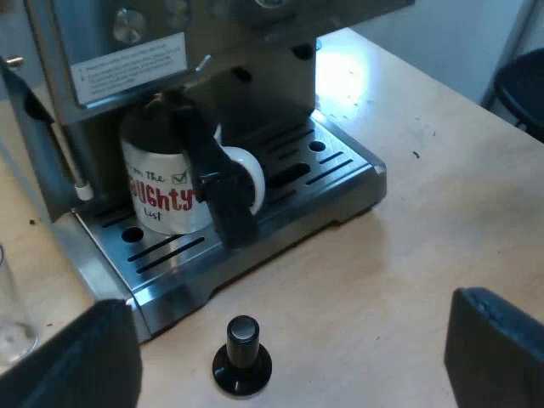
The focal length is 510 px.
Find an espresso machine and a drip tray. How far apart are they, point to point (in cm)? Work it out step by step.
Espresso machine: pixel (82, 61), depth ≈ 27.6 cm
Drip tray: pixel (325, 178), depth ≈ 52.8 cm
Gap across the image ≈ 15.9 cm
Depth gap = 52.8 − 27.6 = 25.2 cm
Total distance = √(gap across the image² + depth gap²) = √(15.9² + 25.2²) = 29.8 cm
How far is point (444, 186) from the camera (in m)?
0.62
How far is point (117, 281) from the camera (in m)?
0.43
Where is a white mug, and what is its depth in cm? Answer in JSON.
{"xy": [167, 207], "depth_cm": 43.4}
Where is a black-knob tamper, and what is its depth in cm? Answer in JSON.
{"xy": [242, 363], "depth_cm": 40.9}
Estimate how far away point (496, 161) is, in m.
0.66
